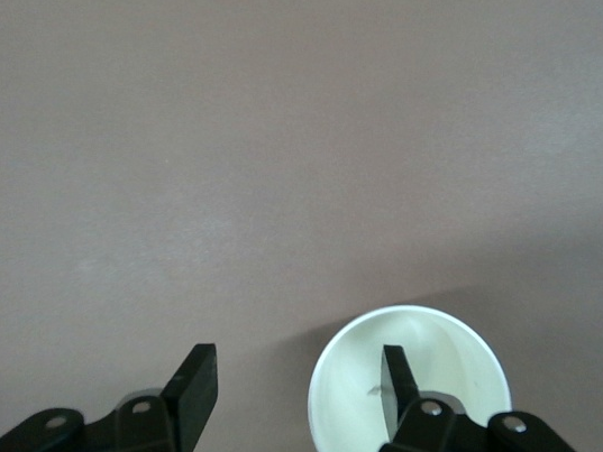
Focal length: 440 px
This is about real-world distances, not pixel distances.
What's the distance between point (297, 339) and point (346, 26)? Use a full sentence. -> The estimated distance from point (346, 26) to point (297, 339) is 7.6 inches.
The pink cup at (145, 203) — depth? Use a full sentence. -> The camera can't see the pink cup from here.
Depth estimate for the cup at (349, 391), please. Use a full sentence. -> From the viewpoint of this photo, the cup at (349, 391) is 9.5 inches away.
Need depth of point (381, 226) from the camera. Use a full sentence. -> Point (381, 226) is at a depth of 10.0 inches.
